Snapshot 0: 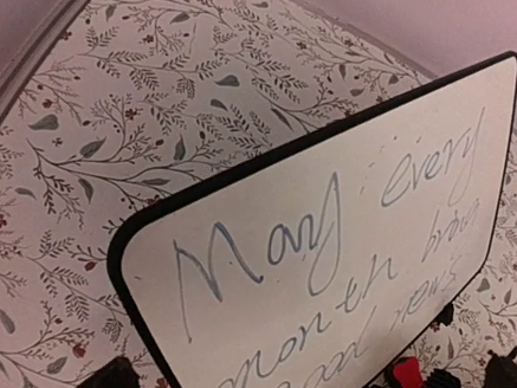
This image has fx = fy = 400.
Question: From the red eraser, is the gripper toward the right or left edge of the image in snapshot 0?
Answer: left

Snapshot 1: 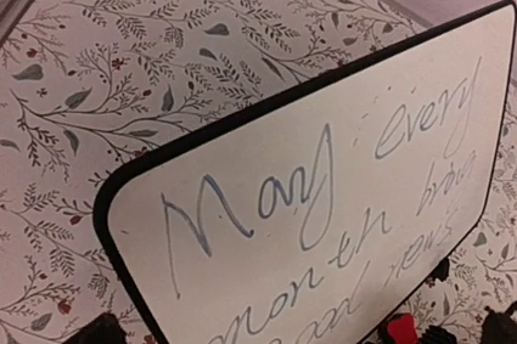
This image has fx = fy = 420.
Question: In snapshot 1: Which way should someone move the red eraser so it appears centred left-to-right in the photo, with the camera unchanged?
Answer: left

